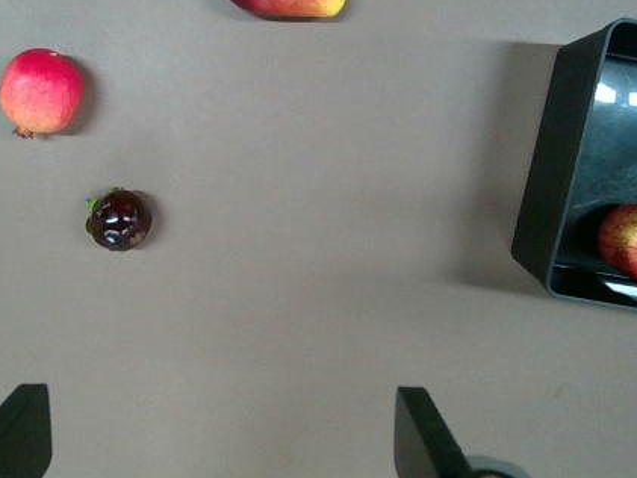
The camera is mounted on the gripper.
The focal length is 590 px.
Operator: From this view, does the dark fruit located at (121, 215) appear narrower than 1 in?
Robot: No
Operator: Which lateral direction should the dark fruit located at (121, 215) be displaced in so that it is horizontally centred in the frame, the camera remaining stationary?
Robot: Right
